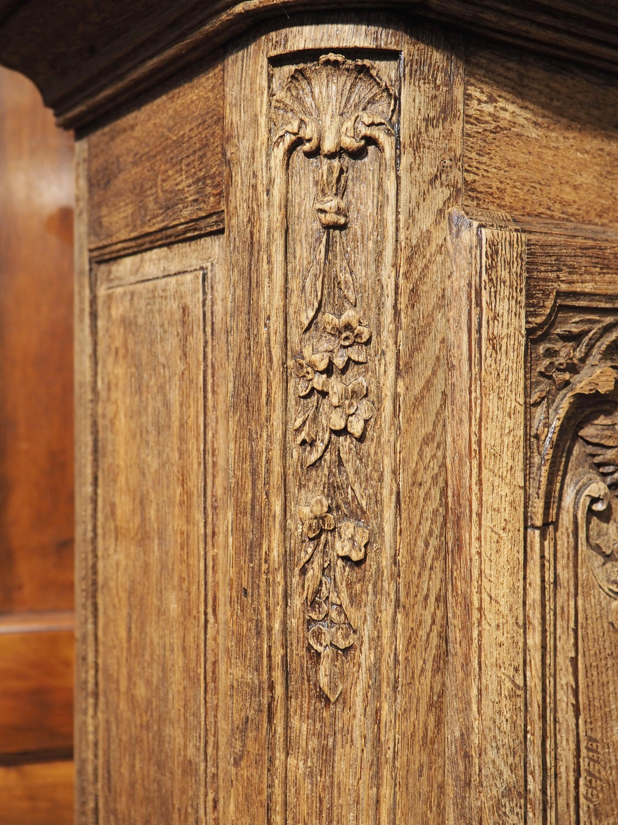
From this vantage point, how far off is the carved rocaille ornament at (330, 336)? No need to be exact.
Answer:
approximately 0.55 metres
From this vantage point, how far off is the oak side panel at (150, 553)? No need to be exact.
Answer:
approximately 0.65 metres
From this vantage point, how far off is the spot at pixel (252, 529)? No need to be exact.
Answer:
approximately 0.56 metres
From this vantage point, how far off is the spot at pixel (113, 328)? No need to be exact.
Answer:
approximately 0.69 metres
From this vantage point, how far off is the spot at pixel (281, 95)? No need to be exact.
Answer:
approximately 0.55 metres
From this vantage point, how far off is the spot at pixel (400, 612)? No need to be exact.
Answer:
approximately 0.54 metres
